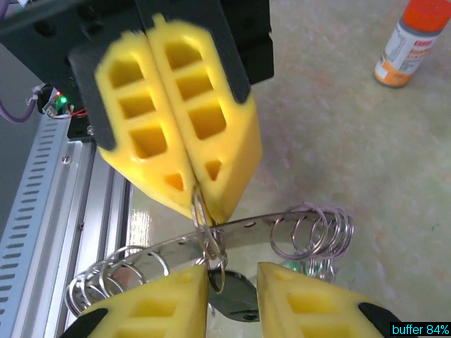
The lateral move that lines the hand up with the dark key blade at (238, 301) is 0.003m right.
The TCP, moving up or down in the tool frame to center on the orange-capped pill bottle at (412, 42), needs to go 0.074m up.
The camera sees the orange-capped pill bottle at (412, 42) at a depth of 0.348m.
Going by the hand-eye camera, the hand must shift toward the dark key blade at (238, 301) down.
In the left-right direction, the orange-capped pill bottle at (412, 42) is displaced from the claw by 0.236m right.
